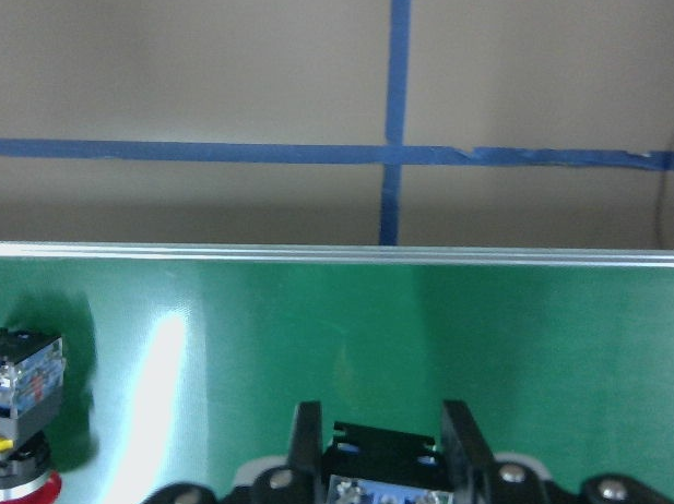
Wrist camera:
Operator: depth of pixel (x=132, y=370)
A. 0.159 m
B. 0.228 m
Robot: B. 0.228 m
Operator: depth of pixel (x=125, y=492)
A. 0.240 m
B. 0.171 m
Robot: A. 0.240 m
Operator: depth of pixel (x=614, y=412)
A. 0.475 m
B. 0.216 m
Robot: B. 0.216 m
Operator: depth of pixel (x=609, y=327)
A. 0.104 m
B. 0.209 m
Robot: B. 0.209 m
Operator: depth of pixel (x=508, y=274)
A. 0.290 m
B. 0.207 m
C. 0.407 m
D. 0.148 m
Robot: B. 0.207 m
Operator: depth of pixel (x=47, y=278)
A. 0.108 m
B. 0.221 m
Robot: B. 0.221 m
